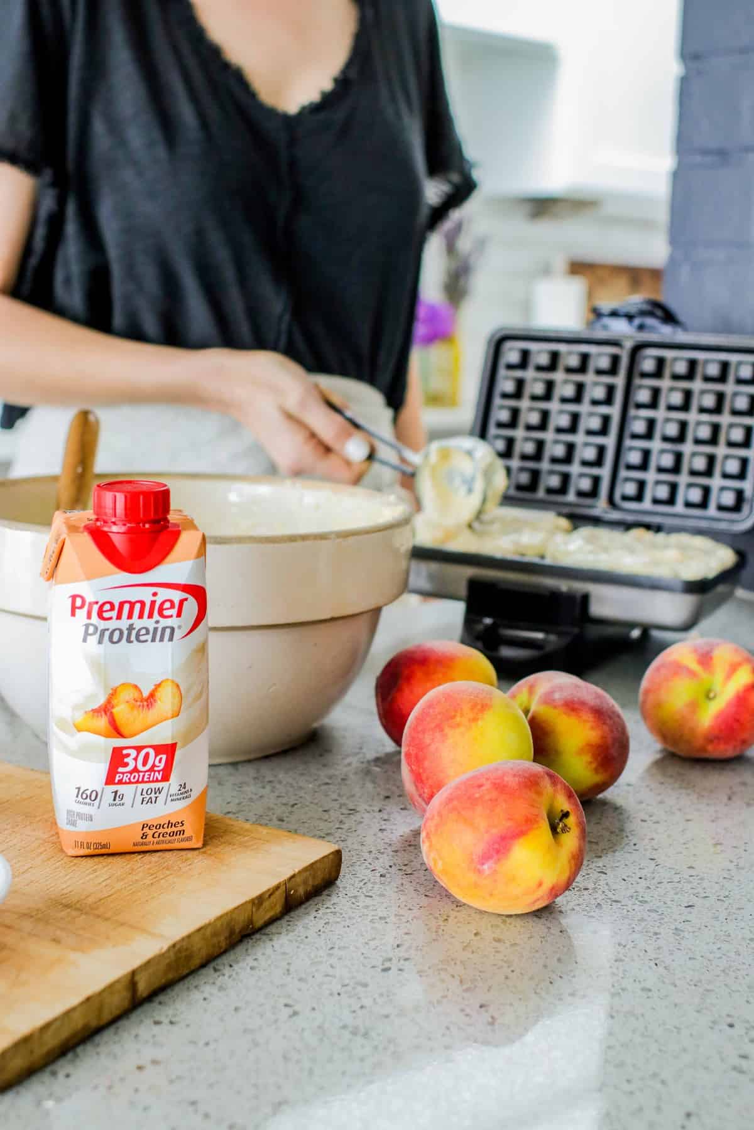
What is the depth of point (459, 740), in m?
0.630
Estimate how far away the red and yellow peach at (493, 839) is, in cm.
54.7
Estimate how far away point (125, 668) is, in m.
0.545
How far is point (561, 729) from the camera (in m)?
0.698
